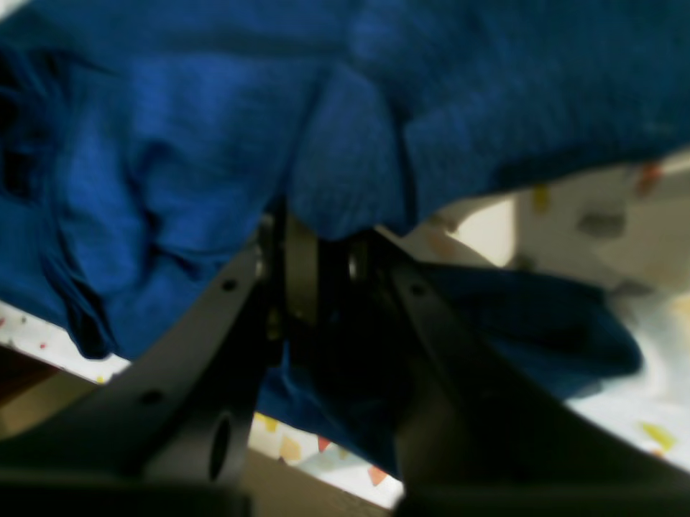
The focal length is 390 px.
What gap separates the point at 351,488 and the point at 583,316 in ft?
0.408

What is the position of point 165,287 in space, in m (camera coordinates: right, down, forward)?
(-0.073, 0.012, 0.156)

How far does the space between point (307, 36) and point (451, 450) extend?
0.106 m

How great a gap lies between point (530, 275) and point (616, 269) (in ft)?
0.074

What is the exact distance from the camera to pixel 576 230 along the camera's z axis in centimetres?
11.0

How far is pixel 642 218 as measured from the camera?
0.103 metres

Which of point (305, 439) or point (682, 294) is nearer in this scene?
point (682, 294)

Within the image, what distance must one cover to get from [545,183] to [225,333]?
0.290ft

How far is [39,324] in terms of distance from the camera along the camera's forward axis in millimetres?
266

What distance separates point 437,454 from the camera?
0.067 metres

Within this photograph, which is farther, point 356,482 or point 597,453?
point 356,482

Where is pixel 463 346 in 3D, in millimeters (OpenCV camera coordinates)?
(20, 15, 70)

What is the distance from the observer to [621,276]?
0.110 metres

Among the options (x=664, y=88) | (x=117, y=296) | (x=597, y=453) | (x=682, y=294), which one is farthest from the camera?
(x=117, y=296)

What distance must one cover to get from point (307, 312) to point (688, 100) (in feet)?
0.297

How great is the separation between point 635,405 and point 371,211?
0.328 ft

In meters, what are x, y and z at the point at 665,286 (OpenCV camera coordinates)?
(0.083, 0.007, 0.107)

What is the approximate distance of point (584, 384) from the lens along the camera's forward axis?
11.0 centimetres

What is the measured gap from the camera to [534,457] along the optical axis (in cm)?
5.0

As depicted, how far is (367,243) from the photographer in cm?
10.0

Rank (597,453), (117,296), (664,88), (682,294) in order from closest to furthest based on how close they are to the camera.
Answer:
1. (597,453)
2. (664,88)
3. (682,294)
4. (117,296)

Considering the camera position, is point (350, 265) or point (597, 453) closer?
point (597, 453)

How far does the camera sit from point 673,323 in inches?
4.32
